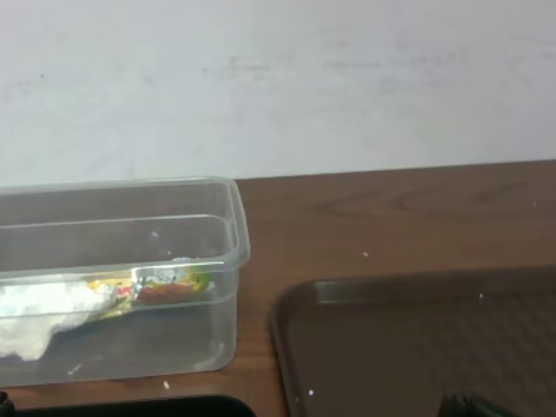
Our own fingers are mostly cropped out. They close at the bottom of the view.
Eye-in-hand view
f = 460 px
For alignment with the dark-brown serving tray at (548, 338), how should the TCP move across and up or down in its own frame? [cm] Right 24.1 centimetres and down 13.4 centimetres
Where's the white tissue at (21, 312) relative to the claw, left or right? Left
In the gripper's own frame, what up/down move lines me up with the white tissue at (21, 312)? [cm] Down 8.0 centimetres
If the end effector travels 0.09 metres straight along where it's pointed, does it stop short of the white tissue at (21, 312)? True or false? True
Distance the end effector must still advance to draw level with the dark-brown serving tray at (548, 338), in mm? 207 millimetres
